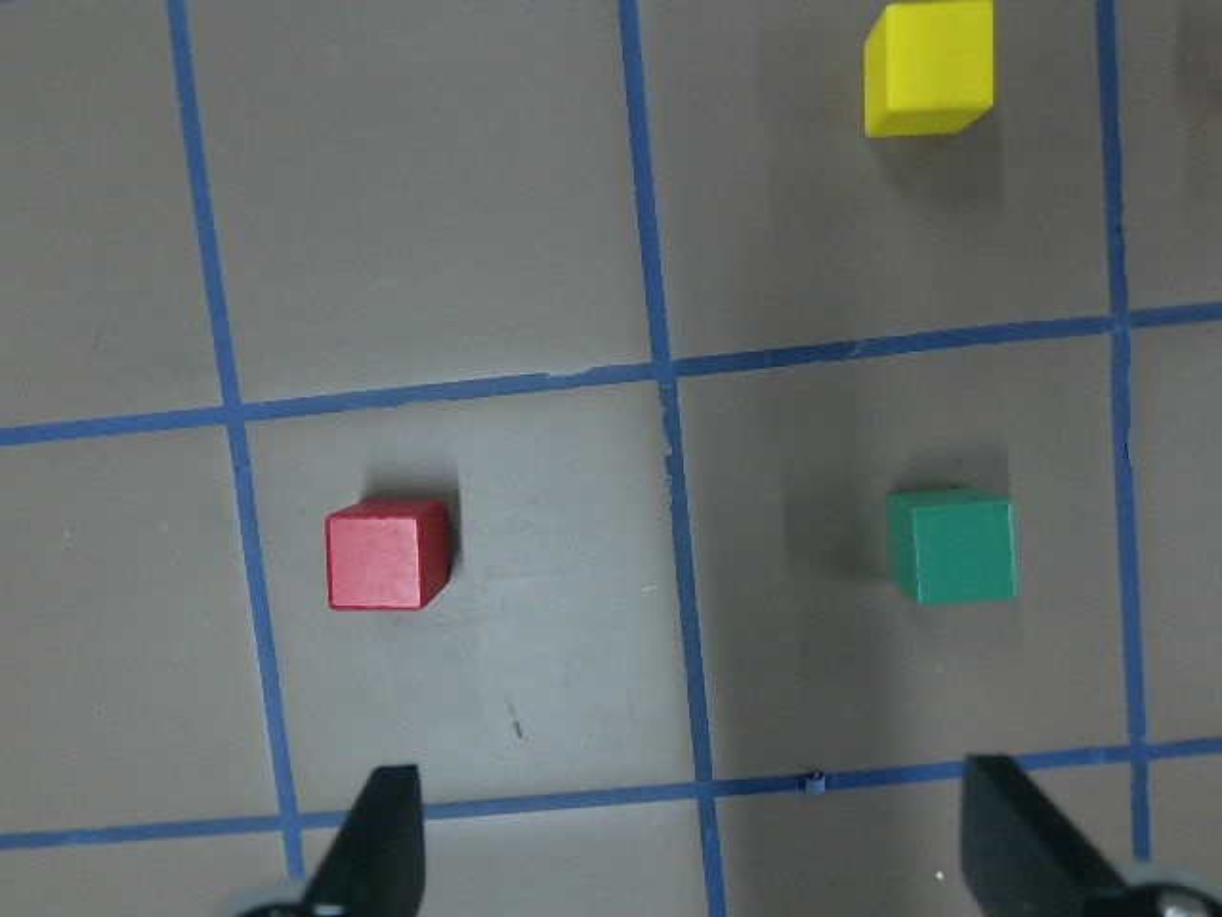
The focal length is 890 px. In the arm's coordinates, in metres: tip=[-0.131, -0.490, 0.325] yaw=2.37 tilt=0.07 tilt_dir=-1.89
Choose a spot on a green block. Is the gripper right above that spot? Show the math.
Green block: pixel (951, 535)
Where the gripper would land: (662, 536)
Error right in the image ≈ 0.139 m
Error up in the image ≈ 0.004 m
Image right, in the arm's axes = (cos(yaw), sin(yaw)) = (cos(2.37), sin(2.37)) = (-0.717, 0.697)
Image up, in the arm's axes = (-sin(yaw), cos(yaw)) = (-0.697, -0.717)
Move = error right × image right + error up × image up = 0.139 × (-0.717, 0.697) + 0.004 × (-0.697, -0.717) = (-0.102, 0.094) m
New position = tip + move = (-0.131, -0.490) + (-0.102, 0.094) = (-0.233, -0.396) m
Distance to move = √((-0.102)² + 0.094²) = 0.139 m
Lined up (within 0.02 m)? 0.139 ≥ 0.02, so no
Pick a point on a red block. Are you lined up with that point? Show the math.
Red block: pixel (388, 545)
Where the gripper would land: (662, 536)
Error right in the image ≈ -0.136 m
Error up in the image ≈ 0.005 m
Image right, in the arm's axes = (cos(yaw), sin(yaw)) = (cos(2.37), sin(2.37)) = (-0.717, 0.697)
Image up, in the arm's axes = (-sin(yaw), cos(yaw)) = (-0.697, -0.717)
Move = error right × image right + error up × image up = -0.136 × (-0.717, 0.697) + 0.005 × (-0.697, -0.717) = (0.094, -0.098) m
New position = tip + move = (-0.131, -0.490) + (0.094, -0.098) = (-0.037, -0.588) m
Distance to move = √(0.094² + (-0.098)²) = 0.136 m
Lined up (within 0.02 m)? 0.136 ≥ 0.02, so no
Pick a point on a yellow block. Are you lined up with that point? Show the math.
Yellow block: pixel (927, 48)
Where the gripper would land: (662, 536)
Error right in the image ≈ 0.126 m
Error up in the image ≈ 0.232 m
Image right, in the arm's axes = (cos(yaw), sin(yaw)) = (cos(2.37), sin(2.37)) = (-0.717, 0.697)
Image up, in the arm's axes = (-sin(yaw), cos(yaw)) = (-0.697, -0.717)
Move = error right × image right + error up × image up = 0.126 × (-0.717, 0.697) + 0.232 × (-0.697, -0.717) = (-0.252, -0.079) m
New position = tip + move = (-0.131, -0.490) + (-0.252, -0.079) = (-0.383, -0.569) m
Distance to move = √((-0.252)² + (-0.079)²) = 0.264 m
Lined up (within 0.02 m)? 0.264 ≥ 0.02, so no
